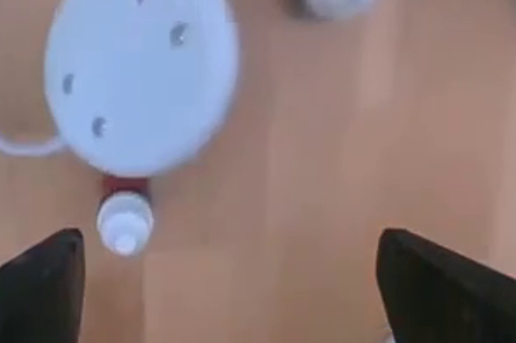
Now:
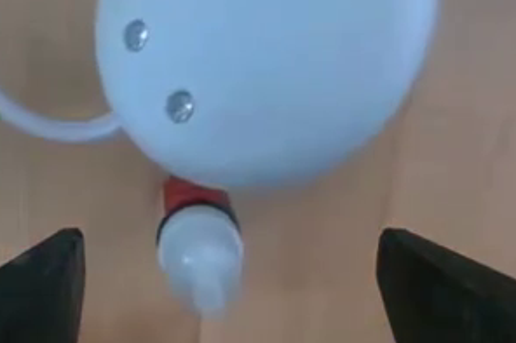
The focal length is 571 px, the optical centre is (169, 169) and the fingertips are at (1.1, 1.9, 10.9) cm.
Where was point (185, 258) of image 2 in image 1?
[113, 225]
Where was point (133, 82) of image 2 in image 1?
[70, 114]
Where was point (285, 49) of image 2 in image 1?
[156, 87]
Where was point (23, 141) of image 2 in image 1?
[2, 158]
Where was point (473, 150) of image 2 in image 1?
[318, 136]
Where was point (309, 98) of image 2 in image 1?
[173, 116]
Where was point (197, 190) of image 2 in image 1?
[123, 182]
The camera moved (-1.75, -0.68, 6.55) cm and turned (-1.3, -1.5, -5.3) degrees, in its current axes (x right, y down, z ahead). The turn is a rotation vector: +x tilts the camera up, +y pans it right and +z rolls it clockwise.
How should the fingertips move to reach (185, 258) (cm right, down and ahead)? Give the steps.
In image 1: (113, 225)
Lens distortion: small
Without the rotation = (113, 225) rotated by (1.3, 1.5, 5.3) degrees = (124, 207)
Disparity in x = 124 - 185 = -61 px
Pixels from centre = 124 - 169 = -45 px
Depth = (focal length * move right - pixels from centre * move ahead) / disparity = (571 * (-1.75) - (-45) * 6.55) / (-61) = (-999.25 - (-294.75)) / (-61) = -704.5 / (-61) = 11.5 cm
Right of the camera = (x - centre x) * depth / focal length = (185 - 169) * 11.5 / 571 = 0.3 cm
Down from the camera = (y - centre y) * depth / focal length = (258 - 169) * 11.5 / 571 = 1.8 cm
From the fingertips = (right, down, depth) - fingertips = (0.3, 1.8, 11.5) - (1.1, 1.9, 10.9) = (-0.8, -0.1, 0.6) cm
Would the fingertips close on that exact spot? maybe
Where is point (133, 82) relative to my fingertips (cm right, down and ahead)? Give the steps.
In image 1: (70, 114)
Lens distortion: small
Without the rotation = (70, 114) rotated by (1.3, 1.5, 5.3) degrees = (91, 93)
Disparity in x = 91 - 133 = -42 px
Pixels from centre = 91 - 169 = -78 px
Depth = (focal length * move right - pixels from centre * move ahead) / disparity = (571 * (-1.75) - (-78) * 6.55) / (-42) = (-999.25 - (-510.9)) / (-42) = -488.35 / (-42) = 11.6 cm
Right of the camera = (x - centre x) * depth / focal length = (133 - 169) * 11.6 / 571 = -0.7 cm
Down from the camera = (y - centre y) * depth / focal length = (82 - 169) * 11.6 / 571 = -1.8 cm
From the fingertips = (right, down, depth) - fingertips = (-0.7, -1.8, 11.6) - (1.1, 1.9, 10.9) = (-1.8, -3.7, 0.7) cm
Would the fingertips close on that exact spot? no
